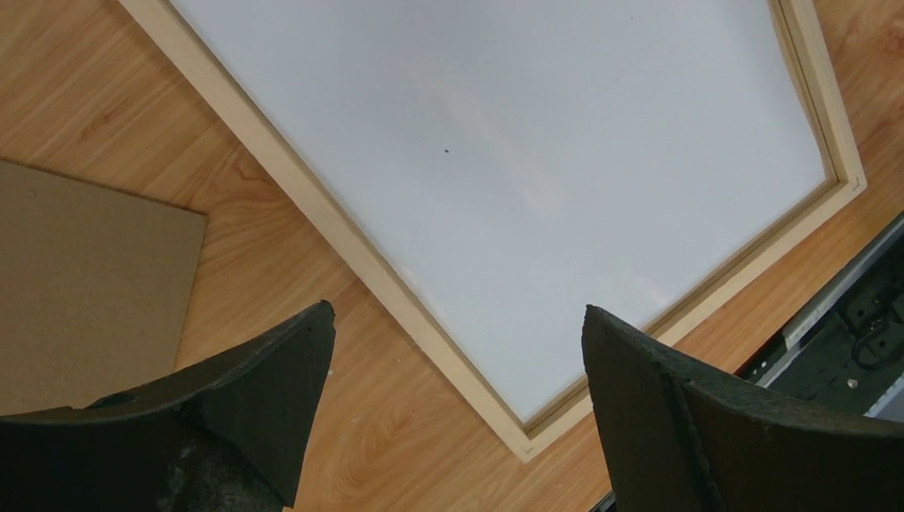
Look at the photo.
How far to go forward till I'm level with the board @ (526, 149) in metres? Leave out the unit.
0.157
The board @ (526, 149) - right of the hand or not? (Y/N)
Y
